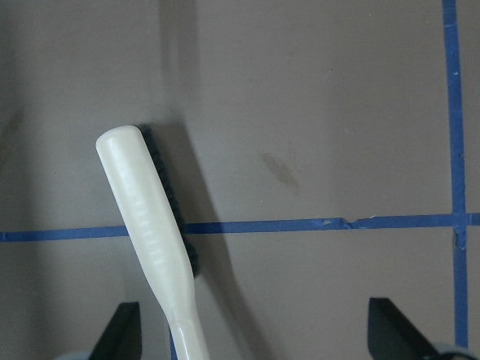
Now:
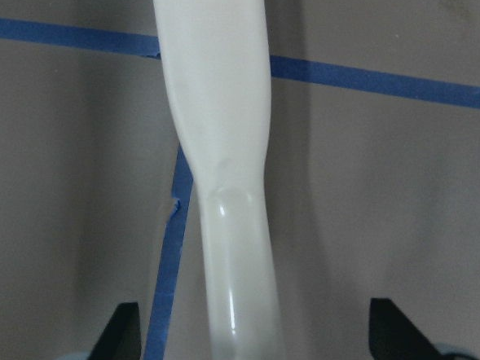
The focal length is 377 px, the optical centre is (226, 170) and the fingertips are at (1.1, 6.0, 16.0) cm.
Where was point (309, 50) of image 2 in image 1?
[219, 216]
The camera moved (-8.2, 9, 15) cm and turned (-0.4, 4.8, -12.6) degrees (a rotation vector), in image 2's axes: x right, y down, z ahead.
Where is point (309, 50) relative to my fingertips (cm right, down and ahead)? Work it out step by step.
In image 1: (219, 216)
Lens distortion: small
Without the rotation = (219, 216) rotated by (0.4, -4.8, 12.6) degrees = (178, 208)
Disparity in y = 208 - 50 = 158 px
Pixels from centre = 208 - 170 = 38 px
Depth = (focal length × move down - pixels from centre × move ahead) / disparity = (377 × 9 - 38 × 15) / 158 = (3393 - 570) / 158 = 2823 / 158 = 17.9 cm
Right of the camera = (x - centre x) × depth / focal length = (309 - 226) × 17.9 / 377 = 3.9 cm
Down from the camera = (y - centre y) × depth / focal length = (50 - 170) × 17.9 / 377 = -5.7 cm
From the fingertips = (right, down, depth) - fingertips = (3.9, -5.7, 17.9) - (1.1, 6.0, 16.0) = (2.8, -11.7, 1.9) cm
Between the fingers? no
